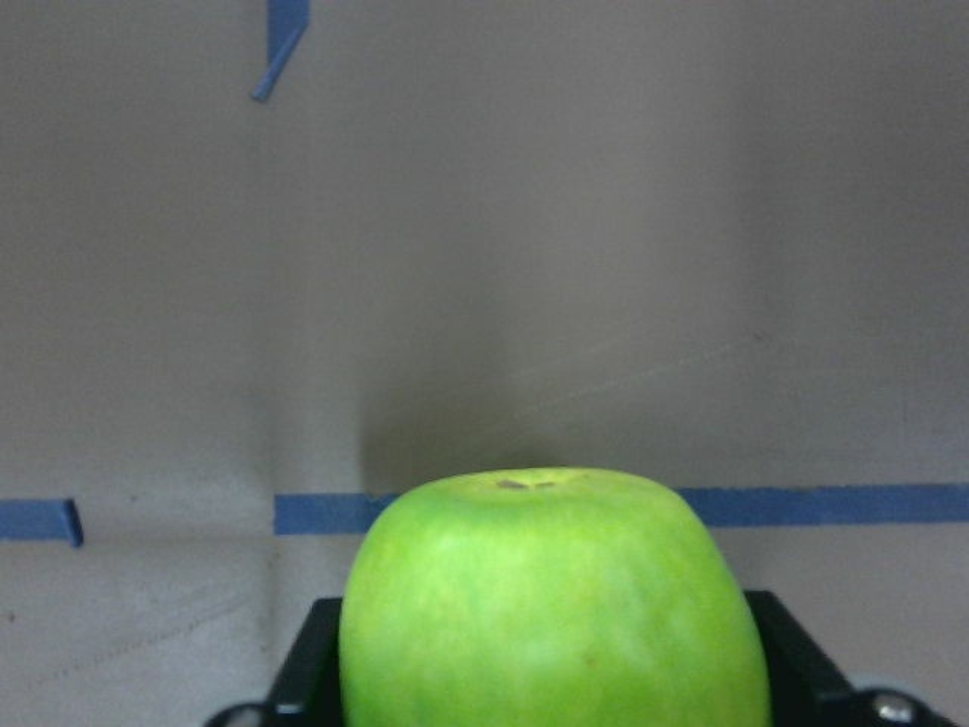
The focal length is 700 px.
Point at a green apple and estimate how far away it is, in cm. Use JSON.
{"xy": [551, 605], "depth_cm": 11.4}
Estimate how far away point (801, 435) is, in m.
0.17
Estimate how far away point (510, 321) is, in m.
0.17
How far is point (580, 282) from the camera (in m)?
0.17
